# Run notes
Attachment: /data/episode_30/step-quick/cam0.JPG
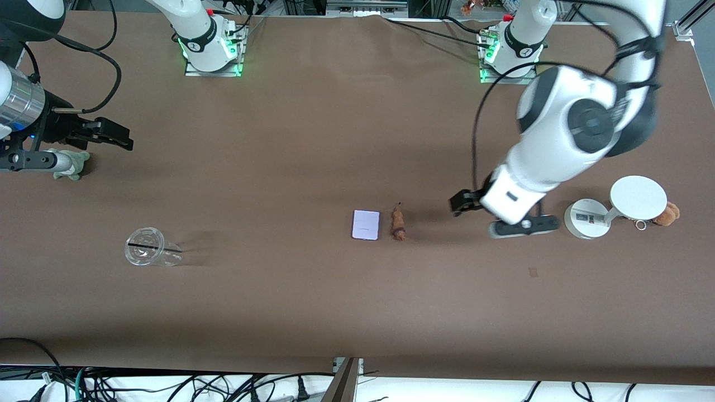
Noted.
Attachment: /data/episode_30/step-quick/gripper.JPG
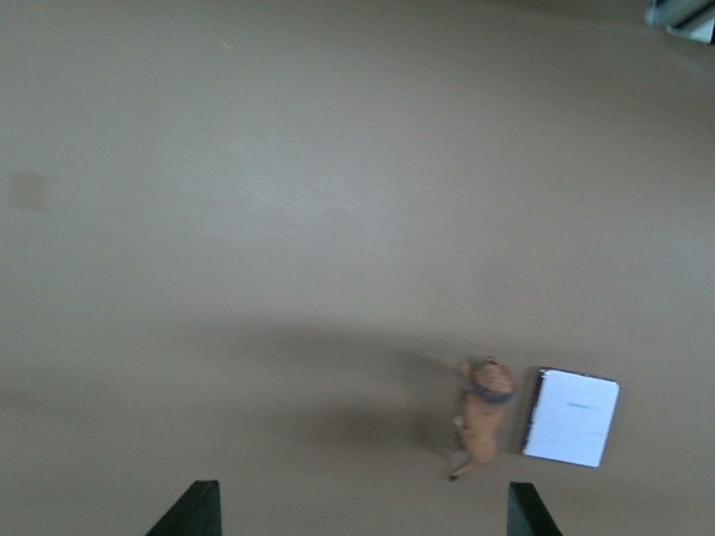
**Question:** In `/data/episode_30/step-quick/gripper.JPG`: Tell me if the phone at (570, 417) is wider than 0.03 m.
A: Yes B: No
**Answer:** A

